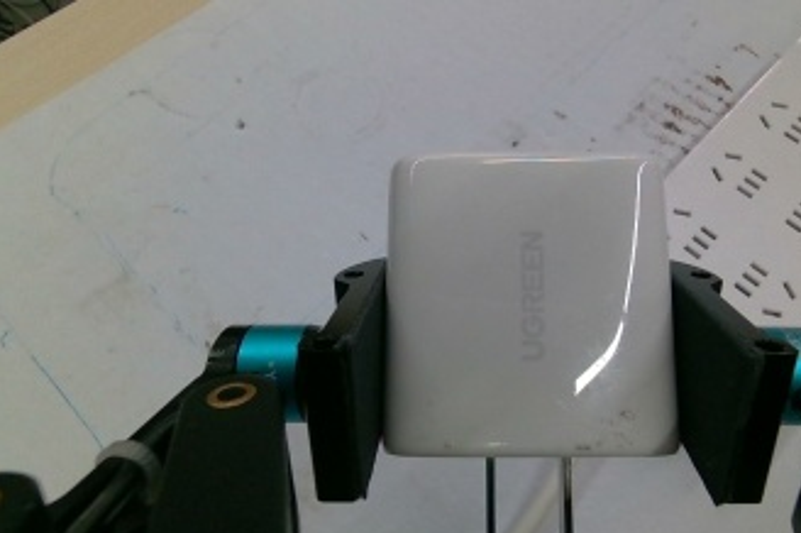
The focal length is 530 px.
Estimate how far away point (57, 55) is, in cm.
30.8
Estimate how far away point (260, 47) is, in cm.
31.1
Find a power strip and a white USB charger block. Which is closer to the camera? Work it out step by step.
Power strip: at (787, 191), depth ≈ 23.8 cm
White USB charger block: at (533, 360), depth ≈ 9.1 cm
Comparison: 9.1 < 23.8
Answer: white USB charger block
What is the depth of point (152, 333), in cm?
24.1
